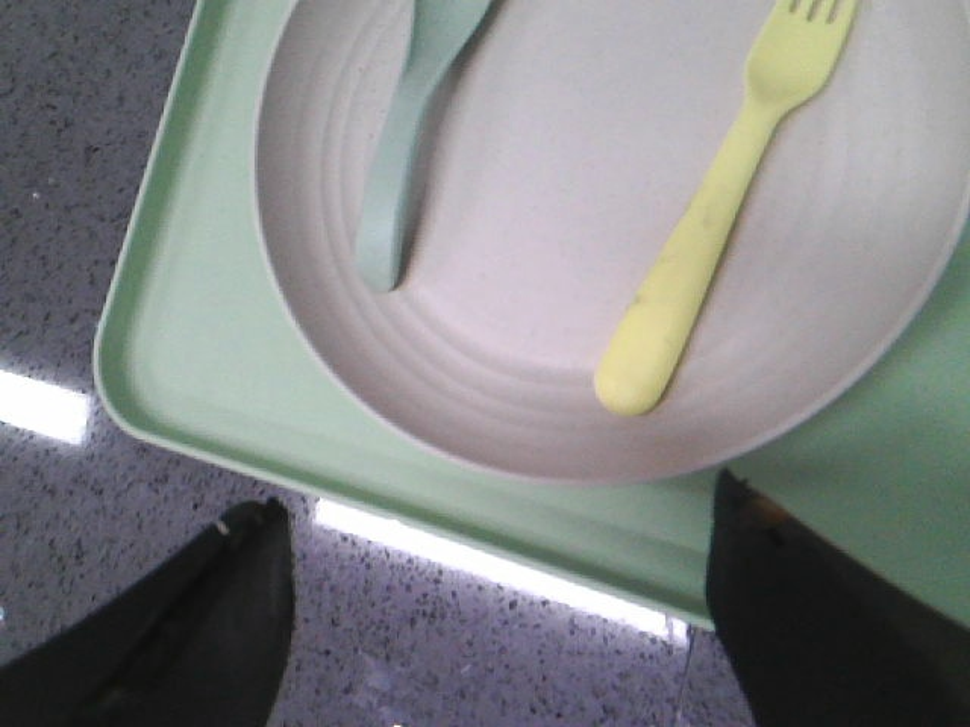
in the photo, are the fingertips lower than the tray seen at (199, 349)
Yep
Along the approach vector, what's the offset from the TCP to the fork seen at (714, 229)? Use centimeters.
~13.7 centimeters
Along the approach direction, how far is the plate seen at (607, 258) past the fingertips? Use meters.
~0.151 meters
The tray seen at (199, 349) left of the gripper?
Yep
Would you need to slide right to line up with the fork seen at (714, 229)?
Yep
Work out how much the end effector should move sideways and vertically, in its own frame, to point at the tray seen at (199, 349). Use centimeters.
Left: 11.4 centimeters, then down: 3.3 centimeters
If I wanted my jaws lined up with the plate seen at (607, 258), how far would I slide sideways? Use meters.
Right: 0.039 meters
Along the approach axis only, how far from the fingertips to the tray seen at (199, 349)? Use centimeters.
~17.5 centimeters
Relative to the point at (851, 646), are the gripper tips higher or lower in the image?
Higher
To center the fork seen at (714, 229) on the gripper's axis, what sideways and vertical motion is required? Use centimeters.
Right: 7.0 centimeters, then up: 2.2 centimeters
